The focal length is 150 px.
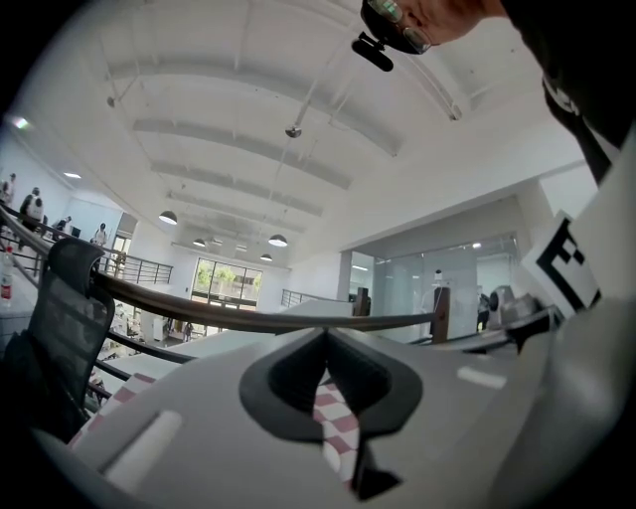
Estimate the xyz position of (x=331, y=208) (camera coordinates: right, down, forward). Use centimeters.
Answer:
(30.8, -132.6, 416.0)

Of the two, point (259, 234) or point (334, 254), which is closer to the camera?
point (334, 254)

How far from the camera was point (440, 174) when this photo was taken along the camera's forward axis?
57.31 inches

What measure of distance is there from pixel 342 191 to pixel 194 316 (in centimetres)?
382.3

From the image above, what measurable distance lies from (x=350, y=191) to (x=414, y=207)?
6.225 feet

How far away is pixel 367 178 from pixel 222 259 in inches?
220.71

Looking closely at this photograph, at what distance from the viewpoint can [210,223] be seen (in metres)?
4.808

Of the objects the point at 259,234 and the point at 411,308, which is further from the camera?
the point at 259,234

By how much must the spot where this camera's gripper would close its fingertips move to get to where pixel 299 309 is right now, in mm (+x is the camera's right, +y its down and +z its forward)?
(-307, 733, 1950)

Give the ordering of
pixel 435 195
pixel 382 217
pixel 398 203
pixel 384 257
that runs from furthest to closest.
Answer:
pixel 384 257 → pixel 382 217 → pixel 398 203 → pixel 435 195

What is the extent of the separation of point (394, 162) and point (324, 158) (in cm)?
137.8

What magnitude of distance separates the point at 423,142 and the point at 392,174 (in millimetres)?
732

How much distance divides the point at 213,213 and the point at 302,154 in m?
3.984

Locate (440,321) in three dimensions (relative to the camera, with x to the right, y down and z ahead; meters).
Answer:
(1.223, 0.683, 1.215)

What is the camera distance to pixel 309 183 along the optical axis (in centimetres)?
350.6

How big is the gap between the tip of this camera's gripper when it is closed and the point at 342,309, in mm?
2459

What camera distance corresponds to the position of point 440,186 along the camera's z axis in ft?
4.767

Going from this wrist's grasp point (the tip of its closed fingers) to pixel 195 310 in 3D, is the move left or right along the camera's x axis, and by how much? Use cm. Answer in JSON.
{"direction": "left", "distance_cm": 45.1}

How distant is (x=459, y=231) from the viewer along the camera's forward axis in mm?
2381

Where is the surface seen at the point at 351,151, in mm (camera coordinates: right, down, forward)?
(588, -1981, 2520)

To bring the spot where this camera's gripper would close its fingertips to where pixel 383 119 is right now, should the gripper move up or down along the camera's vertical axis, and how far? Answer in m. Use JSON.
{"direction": "up", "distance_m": 2.151}

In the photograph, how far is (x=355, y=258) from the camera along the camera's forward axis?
14.801 feet

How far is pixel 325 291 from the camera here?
4.010m

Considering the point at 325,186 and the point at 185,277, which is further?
the point at 185,277

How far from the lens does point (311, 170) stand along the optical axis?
299.6 cm

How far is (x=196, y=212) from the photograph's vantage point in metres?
4.460

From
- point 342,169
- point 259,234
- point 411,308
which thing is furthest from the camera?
point 259,234
